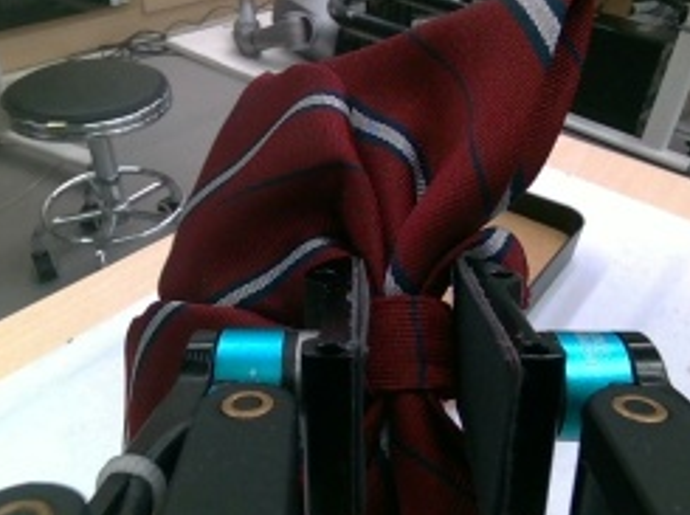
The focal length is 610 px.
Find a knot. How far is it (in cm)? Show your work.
Pixel: (412, 347)
Edge pixels: (411, 296), (411, 389)
Span in the image = 389 - 296 = 93 px
Actual span ~ 1.5 cm
Depth = focal length * actual span / span in the image = 610 * 1.5 / 93 = 9.8 cm
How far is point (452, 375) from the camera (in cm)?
9.8
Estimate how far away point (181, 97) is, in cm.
221.0
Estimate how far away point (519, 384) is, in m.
0.074
